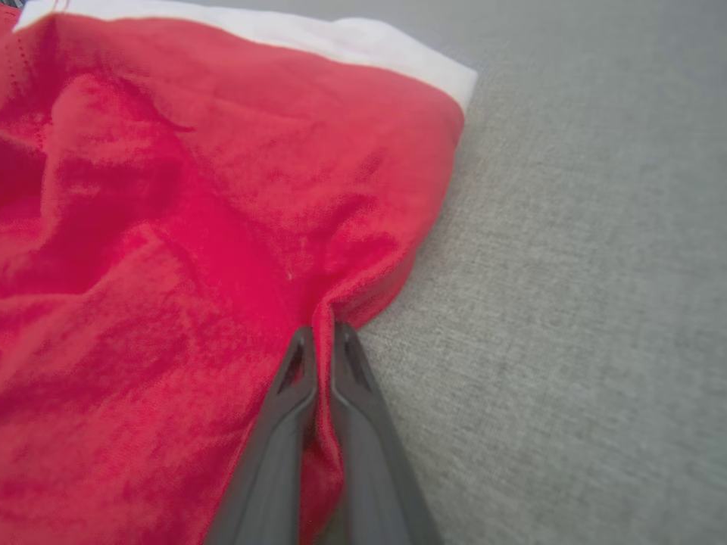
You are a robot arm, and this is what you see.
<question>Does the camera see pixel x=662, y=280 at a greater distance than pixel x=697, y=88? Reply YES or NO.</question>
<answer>NO</answer>
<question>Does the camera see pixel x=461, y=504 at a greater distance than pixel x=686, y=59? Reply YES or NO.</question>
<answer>NO</answer>
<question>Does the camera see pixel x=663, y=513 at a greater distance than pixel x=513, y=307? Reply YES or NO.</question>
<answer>NO</answer>
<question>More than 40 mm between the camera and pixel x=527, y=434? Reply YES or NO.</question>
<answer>YES</answer>
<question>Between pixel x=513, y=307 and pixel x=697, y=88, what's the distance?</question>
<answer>The real-world distance between pixel x=513, y=307 and pixel x=697, y=88 is approximately 103 mm.</answer>
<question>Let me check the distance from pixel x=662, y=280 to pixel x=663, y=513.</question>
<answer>The vector from pixel x=662, y=280 to pixel x=663, y=513 has a length of 51 mm.</answer>
